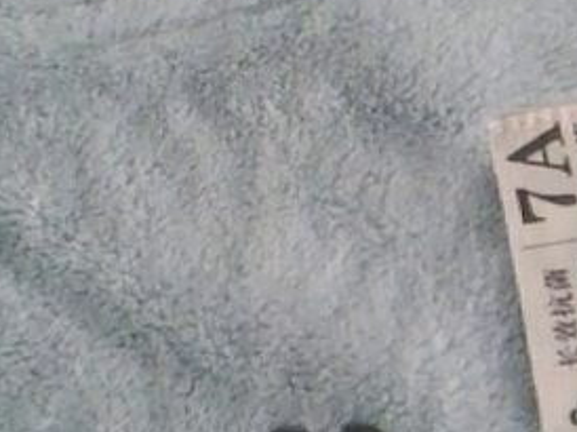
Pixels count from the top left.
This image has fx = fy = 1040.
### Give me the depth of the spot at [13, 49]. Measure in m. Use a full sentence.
The spot at [13, 49] lies at roughly 0.194 m from the camera.

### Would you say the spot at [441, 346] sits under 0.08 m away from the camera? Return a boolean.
False

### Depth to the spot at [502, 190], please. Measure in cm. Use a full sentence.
From the viewpoint of this photo, the spot at [502, 190] is 16.8 cm away.

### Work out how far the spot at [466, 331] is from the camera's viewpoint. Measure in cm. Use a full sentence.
The distance between the lens and the spot at [466, 331] is 16.8 cm.

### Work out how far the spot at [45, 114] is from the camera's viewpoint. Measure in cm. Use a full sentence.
Measured from the camera, the spot at [45, 114] is 19.1 cm away.

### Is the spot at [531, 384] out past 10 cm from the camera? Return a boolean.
True

